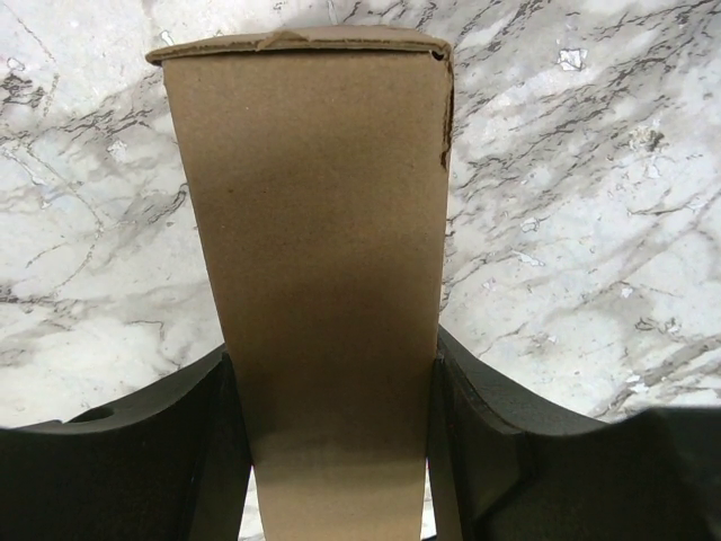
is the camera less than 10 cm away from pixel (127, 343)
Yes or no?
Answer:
No
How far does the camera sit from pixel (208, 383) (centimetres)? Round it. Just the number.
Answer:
9
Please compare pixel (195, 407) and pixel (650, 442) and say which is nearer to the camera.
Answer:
pixel (650, 442)
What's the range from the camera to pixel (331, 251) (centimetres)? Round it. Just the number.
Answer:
9
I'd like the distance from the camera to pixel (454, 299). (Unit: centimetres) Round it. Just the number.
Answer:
22
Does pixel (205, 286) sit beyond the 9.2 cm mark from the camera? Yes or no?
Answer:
Yes
